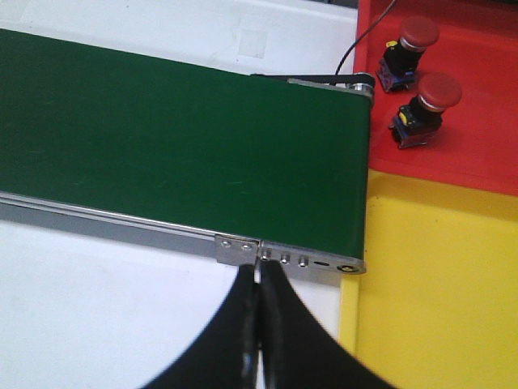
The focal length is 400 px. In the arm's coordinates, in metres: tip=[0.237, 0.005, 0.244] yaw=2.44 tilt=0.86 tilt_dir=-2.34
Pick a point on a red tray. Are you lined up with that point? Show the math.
Red tray: pixel (472, 153)
Spot straight below the gripper: (244, 364)
Gap right in the picture ~ 0.236 m
Gap up in the picture ~ 0.201 m
Picture right, in the arm's axes = (cos(yaw), sin(yaw)) = (cos(2.44), sin(2.44)) = (-0.764, 0.645)
Picture up, in the arm's axes = (-sin(yaw), cos(yaw)) = (-0.645, -0.764)
Move = gap right * picture right + gap up * picture up = 0.236 * (-0.764, 0.645) + 0.201 * (-0.645, -0.764) = (-0.310, -0.001) m
New position = tip + move = (0.237, 0.005) + (-0.310, -0.001) = (-0.073, 0.004) m
Length of the move = sqrt((-0.310)**2 + (-0.001)**2) = 0.310 m
Lined up (within 0.02 m)? 0.310 >= 0.02, so no
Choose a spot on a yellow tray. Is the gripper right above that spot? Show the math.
Yellow tray: pixel (430, 314)
Spot straight below the gripper: (244, 364)
Gap right in the picture ~ 0.159 m
Gap up in the picture ~ 0.039 m
Picture right, in the arm's axes = (cos(yaw), sin(yaw)) = (cos(2.44), sin(2.44)) = (-0.764, 0.645)
Picture up, in the arm's axes = (-sin(yaw), cos(yaw)) = (-0.645, -0.764)
Move = gap right * picture right + gap up * picture up = 0.159 * (-0.764, 0.645) + 0.039 * (-0.645, -0.764) = (-0.147, 0.073) m
New position = tip + move = (0.237, 0.005) + (-0.147, 0.073) = (0.090, 0.078) m
Length of the move = sqrt((-0.147)**2 + 0.073**2) = 0.164 m
Lined up (within 0.02 m)? 0.164 >= 0.02, so no
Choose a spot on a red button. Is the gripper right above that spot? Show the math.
Red button: pixel (419, 32)
Spot straight below the gripper: (244, 364)
Gap right in the picture ~ 0.164 m
Gap up in the picture ~ 0.285 m
Picture right, in the arm's axes = (cos(yaw), sin(yaw)) = (cos(2.44), sin(2.44)) = (-0.764, 0.645)
Picture up, in the arm's axes = (-sin(yaw), cos(yaw)) = (-0.645, -0.764)
Move = gap right * picture right + gap up * picture up = 0.164 * (-0.764, 0.645) + 0.285 * (-0.645, -0.764) = (-0.309, -0.112) m
New position = tip + move = (0.237, 0.005) + (-0.309, -0.112) = (-0.072, -0.107) m
Length of the move = sqrt((-0.309)**2 + (-0.112)**2) = 0.329 m
Lined up (within 0.02 m)? 0.329 >= 0.02, so no
